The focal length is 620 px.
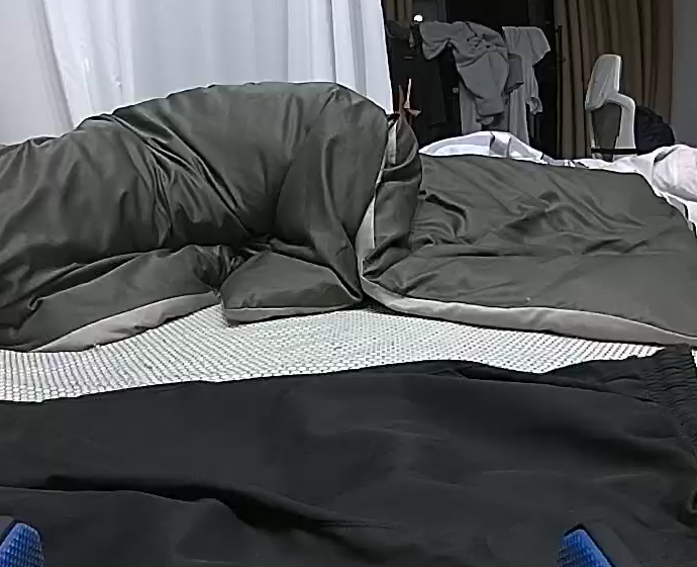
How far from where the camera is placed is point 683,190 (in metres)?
1.51

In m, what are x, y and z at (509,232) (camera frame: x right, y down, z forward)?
(0.295, -0.096, 1.114)

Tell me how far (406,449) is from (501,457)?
0.211 ft

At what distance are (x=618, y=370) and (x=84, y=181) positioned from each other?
82.4 centimetres

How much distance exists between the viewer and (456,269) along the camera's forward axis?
0.97 meters

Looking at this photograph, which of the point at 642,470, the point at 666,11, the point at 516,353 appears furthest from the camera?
the point at 666,11

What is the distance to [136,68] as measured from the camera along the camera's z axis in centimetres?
234.1

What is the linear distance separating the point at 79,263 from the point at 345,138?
19.35 inches

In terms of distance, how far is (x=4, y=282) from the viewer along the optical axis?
2.713 ft

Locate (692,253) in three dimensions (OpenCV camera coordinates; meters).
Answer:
(0.598, -0.068, 0.964)

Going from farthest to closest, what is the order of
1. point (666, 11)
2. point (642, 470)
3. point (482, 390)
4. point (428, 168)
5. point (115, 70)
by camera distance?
point (666, 11) → point (115, 70) → point (428, 168) → point (482, 390) → point (642, 470)

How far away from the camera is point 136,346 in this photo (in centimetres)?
82.3

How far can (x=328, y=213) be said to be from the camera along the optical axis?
1.02 m

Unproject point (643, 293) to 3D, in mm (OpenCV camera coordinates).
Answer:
(424, 5, 821)

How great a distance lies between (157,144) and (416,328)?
600 mm

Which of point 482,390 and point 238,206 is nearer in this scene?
point 482,390

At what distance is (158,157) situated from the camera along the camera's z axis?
1.07m

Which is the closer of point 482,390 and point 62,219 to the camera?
point 482,390

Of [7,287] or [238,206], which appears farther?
[238,206]

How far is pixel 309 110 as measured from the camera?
3.598ft

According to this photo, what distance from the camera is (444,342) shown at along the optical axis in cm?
77.9

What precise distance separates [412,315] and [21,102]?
2239 millimetres

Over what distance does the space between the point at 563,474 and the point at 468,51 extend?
177.39 inches
